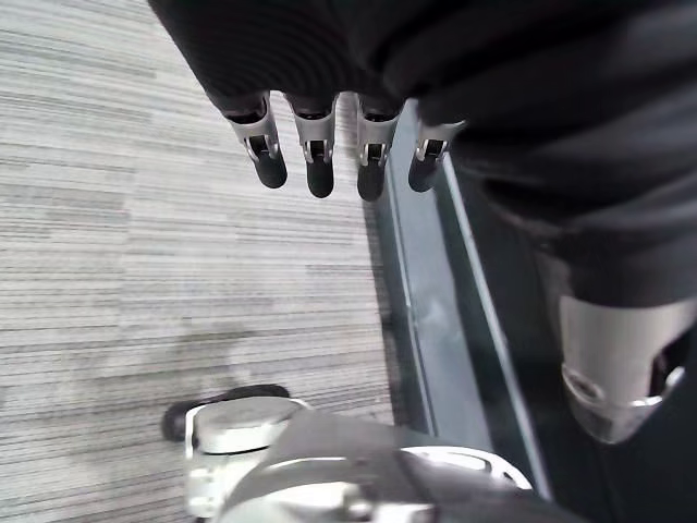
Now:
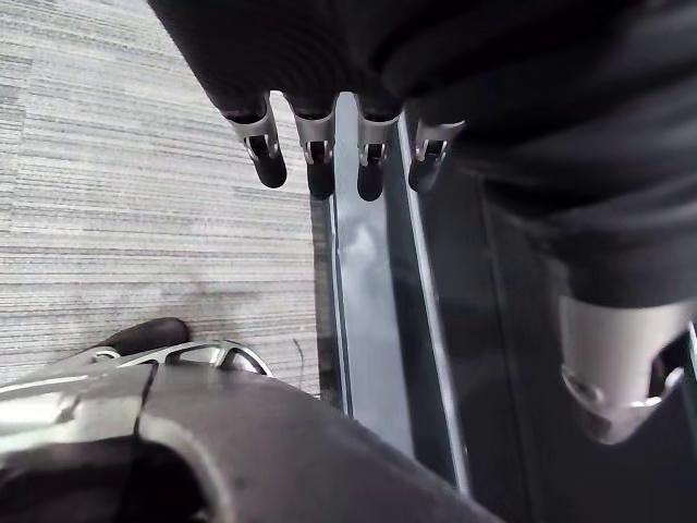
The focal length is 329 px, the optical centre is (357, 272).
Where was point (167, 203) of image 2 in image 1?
[251, 285]
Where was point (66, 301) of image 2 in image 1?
[167, 387]
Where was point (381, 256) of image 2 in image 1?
[455, 326]
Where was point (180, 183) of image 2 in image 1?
[261, 266]
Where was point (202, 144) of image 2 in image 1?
[277, 229]
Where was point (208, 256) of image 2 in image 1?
[288, 333]
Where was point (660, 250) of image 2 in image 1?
on the gripper
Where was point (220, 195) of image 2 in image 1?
[295, 274]
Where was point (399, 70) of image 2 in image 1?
on the gripper
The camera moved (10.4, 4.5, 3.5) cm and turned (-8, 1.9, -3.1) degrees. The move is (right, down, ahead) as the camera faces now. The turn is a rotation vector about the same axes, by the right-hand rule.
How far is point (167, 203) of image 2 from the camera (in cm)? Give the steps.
In image 1: (251, 285)
Lens distortion: small
Corrected for the turn = (251, 285) rotated by (8, -1.9, 3.1) degrees = (239, 233)
Disparity in x = 239 - 167 = 72 px
Pixels from centre = 239 - 357 = -118 px
Depth = (focal length · move right - pixels from centre · move ahead) / disparity = (329 · 10.4 - (-118) · 3.5) / 72 = (3421.6 - (-413)) / 72 = 3834.6 / 72 = 53.3 cm
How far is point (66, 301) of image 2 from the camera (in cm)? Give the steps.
In image 1: (167, 387)
Lens distortion: small
Corrected for the turn = (167, 387) rotated by (8, -1.9, 3.1) degrees = (155, 329)
Disparity in x = 155 - 66 = 89 px
Pixels from centre = 155 - 357 = -202 px
Depth = (focal length · move right - pixels from centre · move ahead) / disparity = (329 · 10.4 - (-202) · 3.5) / 89 = (3421.6 - (-707)) / 89 = 4128.6 / 89 = 46.4 cm
